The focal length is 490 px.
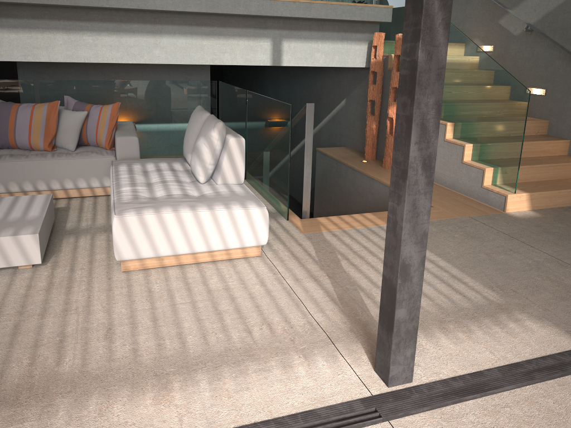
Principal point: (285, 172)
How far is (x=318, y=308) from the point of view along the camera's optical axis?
109 inches

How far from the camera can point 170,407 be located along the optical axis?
78.1 inches

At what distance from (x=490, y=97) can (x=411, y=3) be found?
333 cm

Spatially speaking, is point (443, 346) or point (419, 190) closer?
point (419, 190)

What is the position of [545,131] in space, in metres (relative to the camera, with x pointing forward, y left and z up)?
(5.75, -3.03, 0.48)

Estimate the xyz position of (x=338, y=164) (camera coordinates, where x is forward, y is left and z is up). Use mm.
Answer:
(6602, -713, 107)

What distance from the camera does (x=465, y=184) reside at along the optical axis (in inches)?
199

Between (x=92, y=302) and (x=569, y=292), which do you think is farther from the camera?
(x=569, y=292)

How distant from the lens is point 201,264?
10.8ft

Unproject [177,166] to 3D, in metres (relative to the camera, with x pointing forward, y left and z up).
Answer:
(4.31, 0.95, 0.06)

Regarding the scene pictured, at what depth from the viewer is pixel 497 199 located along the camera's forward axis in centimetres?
464

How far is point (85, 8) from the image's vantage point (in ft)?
17.3

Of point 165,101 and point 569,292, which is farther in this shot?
point 165,101

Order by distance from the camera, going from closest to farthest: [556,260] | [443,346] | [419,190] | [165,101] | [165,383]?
[419,190], [165,383], [443,346], [556,260], [165,101]

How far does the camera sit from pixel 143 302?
2781mm

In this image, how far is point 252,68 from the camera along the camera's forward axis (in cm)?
1225

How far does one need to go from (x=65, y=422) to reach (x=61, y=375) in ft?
1.00

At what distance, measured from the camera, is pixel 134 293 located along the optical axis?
9.42ft

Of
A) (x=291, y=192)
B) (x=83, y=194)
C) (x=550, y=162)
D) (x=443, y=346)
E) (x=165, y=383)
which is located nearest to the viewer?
(x=165, y=383)

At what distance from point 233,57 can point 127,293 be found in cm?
372

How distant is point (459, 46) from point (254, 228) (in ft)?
10.6

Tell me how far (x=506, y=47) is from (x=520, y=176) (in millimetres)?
2184

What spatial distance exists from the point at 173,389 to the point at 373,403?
84 centimetres
